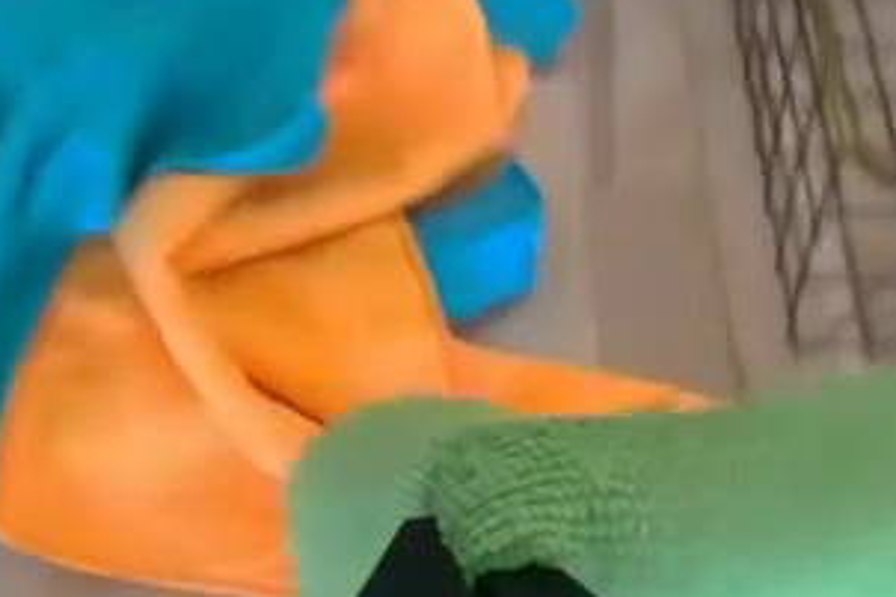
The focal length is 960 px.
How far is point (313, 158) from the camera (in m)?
0.34
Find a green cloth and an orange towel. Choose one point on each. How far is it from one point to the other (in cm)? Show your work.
Green cloth: pixel (838, 533), depth ~ 11.8 cm
Orange towel: pixel (238, 322), depth ~ 33.0 cm
Offset in the image plane ~ 10.8 cm
Depth offset = 33.0 - 11.8 = 21.2 cm
Distance = sqrt(offset in the image plane**2 + depth offset**2) = sqrt(10.8**2 + 21.2**2) = 23.8 cm
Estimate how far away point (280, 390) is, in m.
0.33
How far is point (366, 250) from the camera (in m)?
0.35
